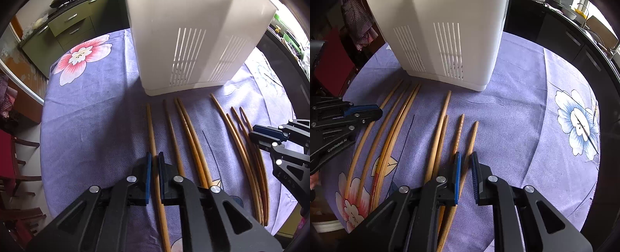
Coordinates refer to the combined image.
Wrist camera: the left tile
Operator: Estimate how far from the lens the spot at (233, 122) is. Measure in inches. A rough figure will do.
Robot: 5
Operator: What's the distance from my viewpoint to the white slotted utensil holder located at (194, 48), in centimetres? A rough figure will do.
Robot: 8
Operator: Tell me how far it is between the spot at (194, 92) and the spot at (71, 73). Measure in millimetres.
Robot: 225
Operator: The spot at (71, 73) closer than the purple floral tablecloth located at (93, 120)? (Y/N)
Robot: N
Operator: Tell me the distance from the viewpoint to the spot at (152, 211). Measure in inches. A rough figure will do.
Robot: 4
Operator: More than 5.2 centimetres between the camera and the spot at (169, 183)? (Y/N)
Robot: Y
